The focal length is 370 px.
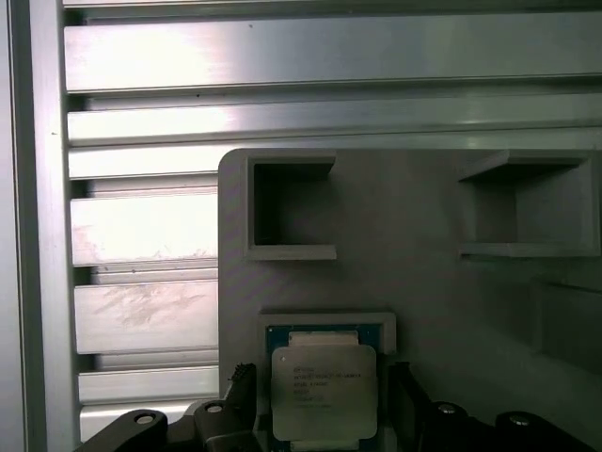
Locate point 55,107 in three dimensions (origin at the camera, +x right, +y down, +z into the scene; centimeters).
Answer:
(-11.3, -5.6, 17.0)

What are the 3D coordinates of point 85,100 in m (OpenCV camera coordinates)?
(-0.100, -0.061, 0.173)

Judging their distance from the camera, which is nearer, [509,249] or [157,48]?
[509,249]

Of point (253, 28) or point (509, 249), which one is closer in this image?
point (509, 249)

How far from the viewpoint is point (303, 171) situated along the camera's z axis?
145 millimetres

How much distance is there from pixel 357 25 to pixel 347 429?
0.179m

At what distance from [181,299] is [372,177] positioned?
10.3 centimetres

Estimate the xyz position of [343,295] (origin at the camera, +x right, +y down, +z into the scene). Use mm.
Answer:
(20, 29, 166)

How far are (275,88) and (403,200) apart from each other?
7.9 cm

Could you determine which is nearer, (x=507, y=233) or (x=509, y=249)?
(x=509, y=249)

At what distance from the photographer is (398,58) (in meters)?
0.175

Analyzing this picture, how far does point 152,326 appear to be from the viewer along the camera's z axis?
0.558ft

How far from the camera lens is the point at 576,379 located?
169mm

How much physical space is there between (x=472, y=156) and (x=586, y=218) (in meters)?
0.054

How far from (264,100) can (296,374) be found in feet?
0.400

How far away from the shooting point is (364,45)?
6.89 inches

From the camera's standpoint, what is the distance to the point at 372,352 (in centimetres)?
15.1

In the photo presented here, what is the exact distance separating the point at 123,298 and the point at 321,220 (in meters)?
0.097

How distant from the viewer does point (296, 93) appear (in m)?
0.175

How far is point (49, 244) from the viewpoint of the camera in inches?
6.66

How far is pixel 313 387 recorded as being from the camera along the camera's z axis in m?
0.149
